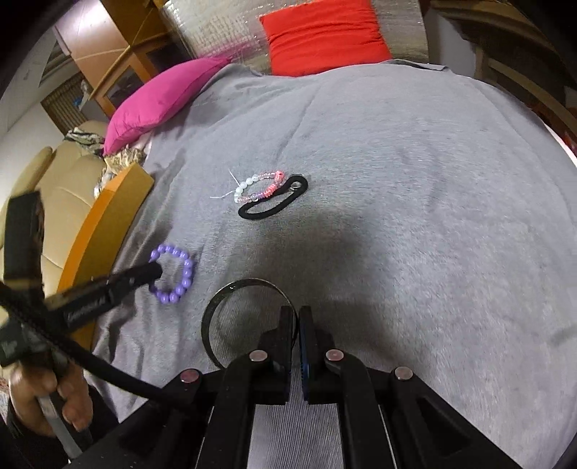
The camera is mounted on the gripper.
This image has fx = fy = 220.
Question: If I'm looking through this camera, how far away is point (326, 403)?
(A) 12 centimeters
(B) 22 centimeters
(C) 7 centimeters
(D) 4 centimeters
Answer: (C) 7 centimeters

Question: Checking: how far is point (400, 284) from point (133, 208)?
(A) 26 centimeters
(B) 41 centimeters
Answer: (B) 41 centimeters

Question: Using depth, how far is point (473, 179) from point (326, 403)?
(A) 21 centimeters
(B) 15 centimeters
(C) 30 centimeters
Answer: (A) 21 centimeters

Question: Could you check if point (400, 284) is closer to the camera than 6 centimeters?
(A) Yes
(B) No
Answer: (B) No

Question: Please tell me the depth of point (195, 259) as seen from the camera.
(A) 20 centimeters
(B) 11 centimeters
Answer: (A) 20 centimeters

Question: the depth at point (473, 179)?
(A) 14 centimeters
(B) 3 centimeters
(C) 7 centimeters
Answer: (A) 14 centimeters

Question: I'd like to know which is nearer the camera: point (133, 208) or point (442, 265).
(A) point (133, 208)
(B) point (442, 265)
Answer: (B) point (442, 265)

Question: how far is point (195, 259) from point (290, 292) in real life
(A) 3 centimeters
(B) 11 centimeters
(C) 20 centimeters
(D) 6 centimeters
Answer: (B) 11 centimeters

